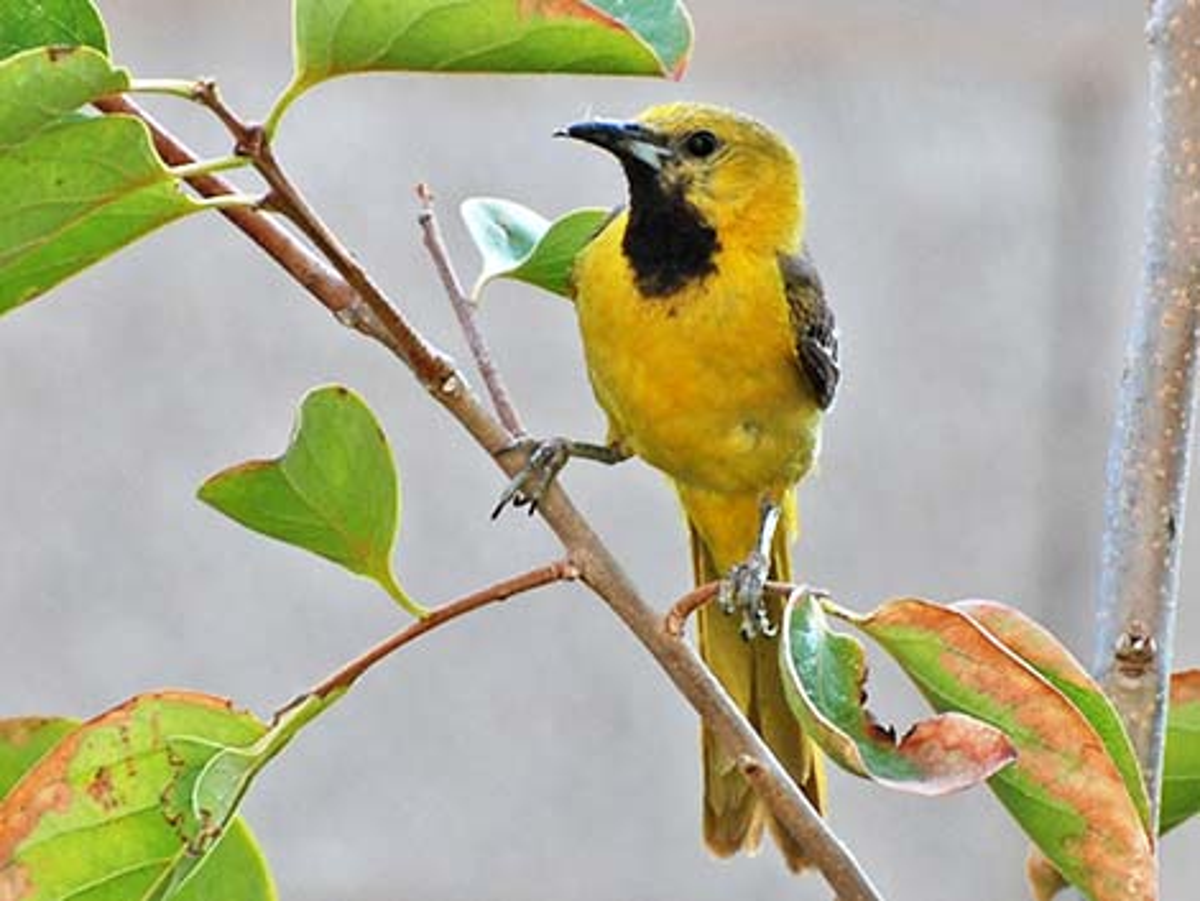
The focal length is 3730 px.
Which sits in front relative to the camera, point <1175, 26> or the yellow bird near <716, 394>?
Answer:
It looks like point <1175, 26> is nearer.
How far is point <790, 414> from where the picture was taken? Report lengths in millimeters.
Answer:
Point <790, 414> sits about 953 mm away.
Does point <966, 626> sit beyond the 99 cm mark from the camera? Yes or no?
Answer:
No
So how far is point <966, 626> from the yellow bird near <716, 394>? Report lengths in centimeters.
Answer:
Close to 28.9 cm.
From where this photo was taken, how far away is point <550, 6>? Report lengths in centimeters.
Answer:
63.5 cm.
